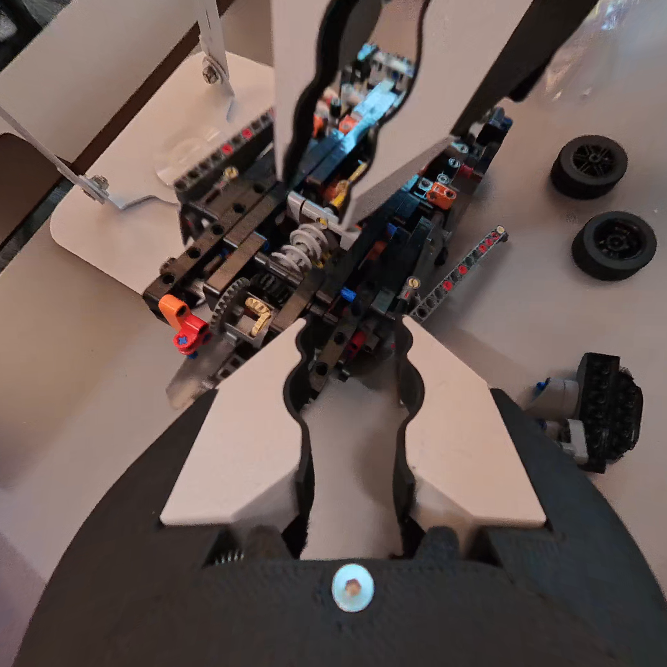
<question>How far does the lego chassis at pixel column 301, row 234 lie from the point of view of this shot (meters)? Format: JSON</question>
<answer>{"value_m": 0.164}</answer>
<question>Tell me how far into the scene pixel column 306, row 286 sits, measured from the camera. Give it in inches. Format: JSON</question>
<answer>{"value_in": 6.0}</answer>
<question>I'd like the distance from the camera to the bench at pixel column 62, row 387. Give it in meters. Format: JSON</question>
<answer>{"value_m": 0.249}</answer>
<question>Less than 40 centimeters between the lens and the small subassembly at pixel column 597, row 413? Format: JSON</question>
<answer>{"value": true}</answer>
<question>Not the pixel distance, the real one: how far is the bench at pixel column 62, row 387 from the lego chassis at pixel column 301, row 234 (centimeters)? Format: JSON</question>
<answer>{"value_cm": 21.3}</answer>
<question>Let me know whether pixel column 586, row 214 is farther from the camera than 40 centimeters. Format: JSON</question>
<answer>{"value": false}</answer>
